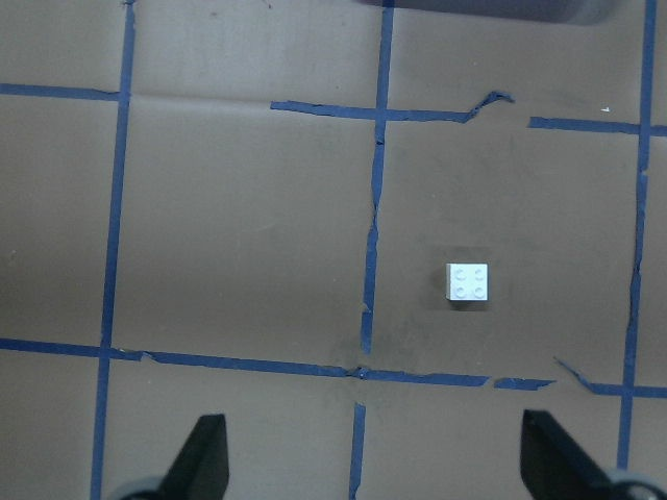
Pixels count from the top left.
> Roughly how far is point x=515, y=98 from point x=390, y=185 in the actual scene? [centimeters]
Around 14.0 cm
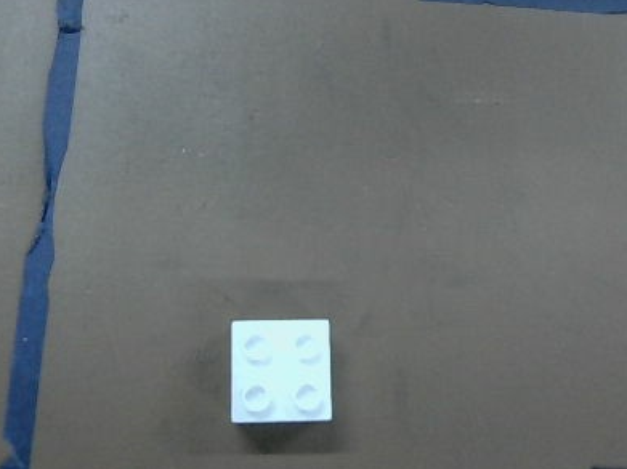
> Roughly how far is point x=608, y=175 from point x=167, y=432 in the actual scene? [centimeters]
Around 18.7 cm
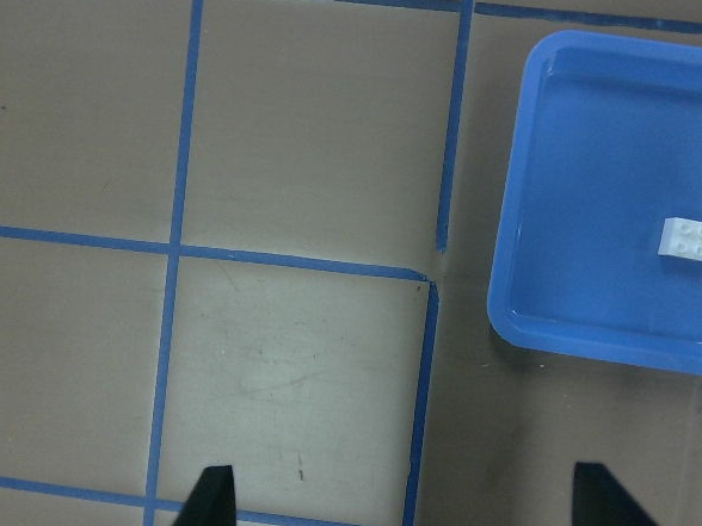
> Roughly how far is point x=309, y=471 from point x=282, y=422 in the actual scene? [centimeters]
Around 5.2 cm
